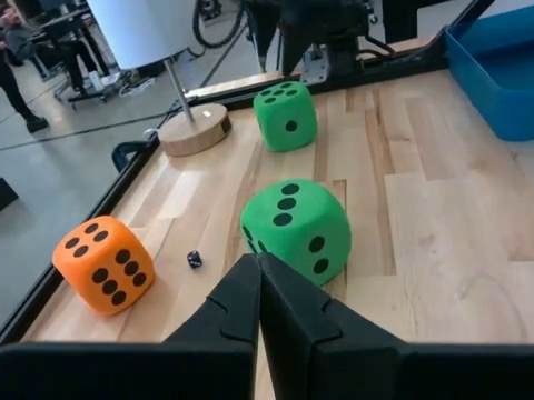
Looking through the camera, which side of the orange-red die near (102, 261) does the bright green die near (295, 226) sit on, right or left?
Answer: right
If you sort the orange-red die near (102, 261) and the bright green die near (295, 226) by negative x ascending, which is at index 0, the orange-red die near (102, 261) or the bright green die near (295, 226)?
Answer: the bright green die
